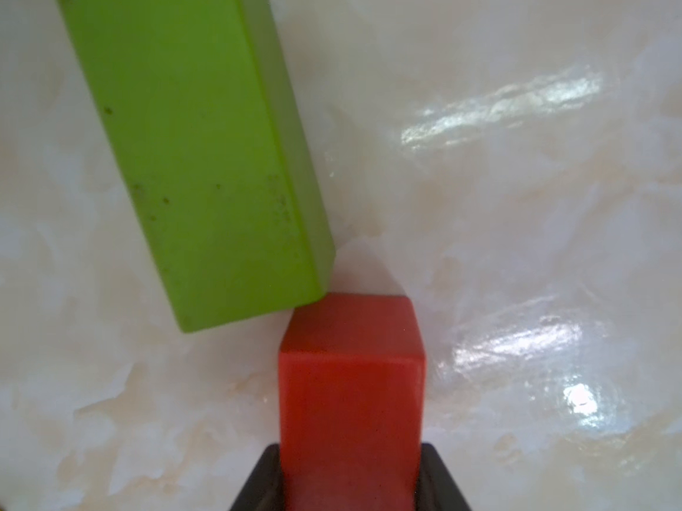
Query: Estimate the straight-line distance from the gripper tips to the red block near (x=352, y=376). I need it in millimeters. Number only.
Result: 32
